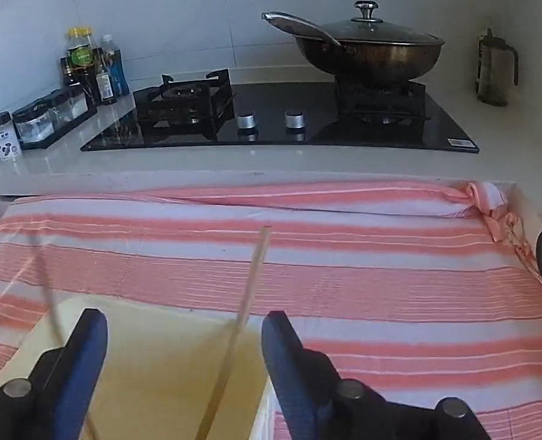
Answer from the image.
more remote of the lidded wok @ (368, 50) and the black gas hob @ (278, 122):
The black gas hob
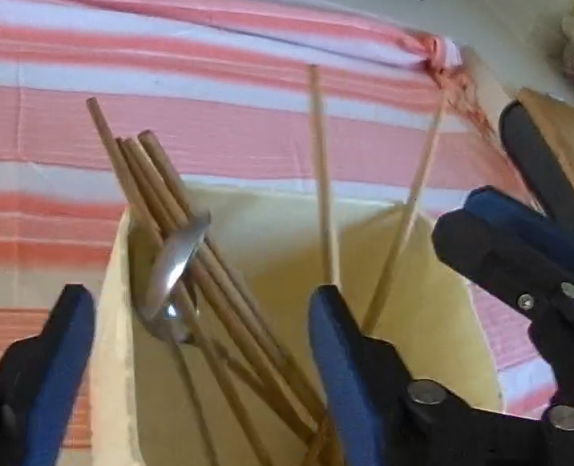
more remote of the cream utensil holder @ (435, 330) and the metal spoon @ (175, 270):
The cream utensil holder
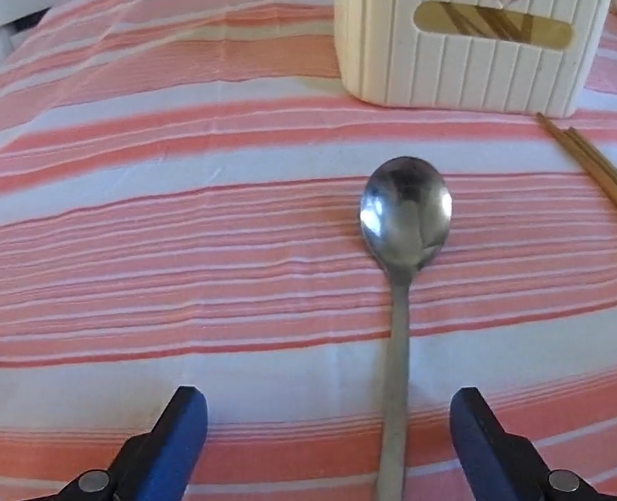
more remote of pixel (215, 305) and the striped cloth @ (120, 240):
The striped cloth @ (120, 240)
